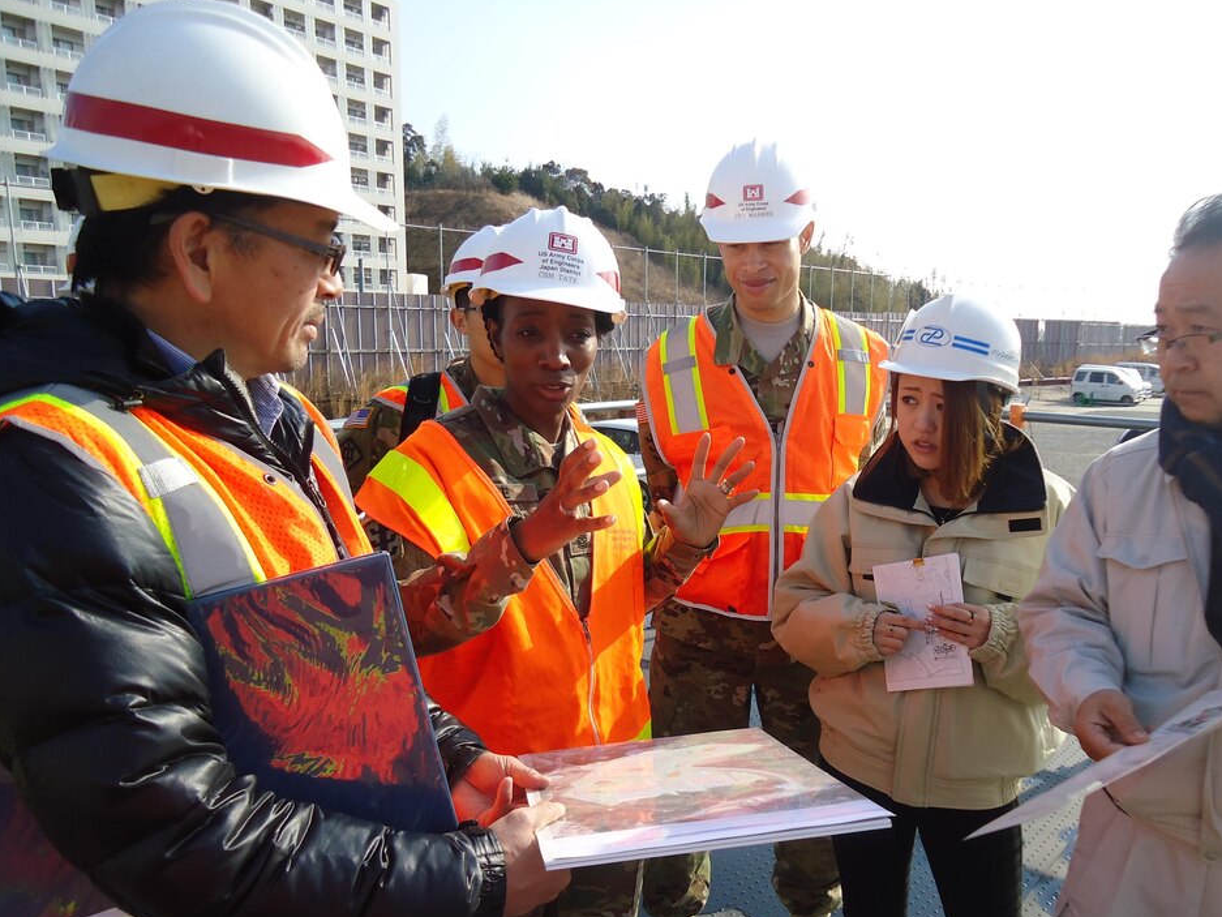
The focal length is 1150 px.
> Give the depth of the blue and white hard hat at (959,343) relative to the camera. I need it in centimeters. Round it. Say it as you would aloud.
one hundred eighty-three centimetres
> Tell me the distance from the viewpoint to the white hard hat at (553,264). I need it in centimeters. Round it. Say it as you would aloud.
one hundred seventy-seven centimetres
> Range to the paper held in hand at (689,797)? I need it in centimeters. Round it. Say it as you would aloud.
one hundred twenty-five centimetres
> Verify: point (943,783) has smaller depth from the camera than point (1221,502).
no
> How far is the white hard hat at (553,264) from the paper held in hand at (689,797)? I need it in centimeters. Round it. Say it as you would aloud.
ninety centimetres
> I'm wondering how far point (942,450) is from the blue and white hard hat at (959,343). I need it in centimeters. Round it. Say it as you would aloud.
seventeen centimetres
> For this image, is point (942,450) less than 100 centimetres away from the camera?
no
